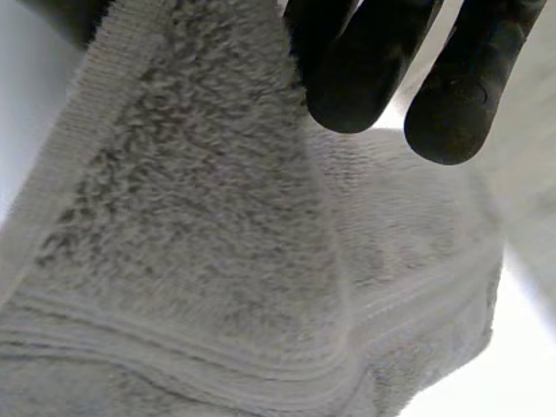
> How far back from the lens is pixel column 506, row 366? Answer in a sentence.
The image puts pixel column 506, row 366 at a depth of 47.3 cm.
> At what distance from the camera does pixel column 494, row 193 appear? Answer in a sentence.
From the lens, pixel column 494, row 193 is about 59.5 cm away.
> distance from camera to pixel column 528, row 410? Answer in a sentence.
From the lens, pixel column 528, row 410 is about 45.7 cm away.
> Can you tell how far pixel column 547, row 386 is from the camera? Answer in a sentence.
The depth at pixel column 547, row 386 is 49.0 cm.
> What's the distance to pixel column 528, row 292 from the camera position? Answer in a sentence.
The camera sees pixel column 528, row 292 at a depth of 56.1 cm.
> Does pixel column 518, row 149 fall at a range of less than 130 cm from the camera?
Yes.
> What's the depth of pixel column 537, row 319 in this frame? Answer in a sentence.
From the lens, pixel column 537, row 319 is about 54.1 cm away.
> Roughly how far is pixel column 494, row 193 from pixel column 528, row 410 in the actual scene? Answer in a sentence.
Pixel column 528, row 410 lies at a distance from pixel column 494, row 193 of about 23.5 cm.
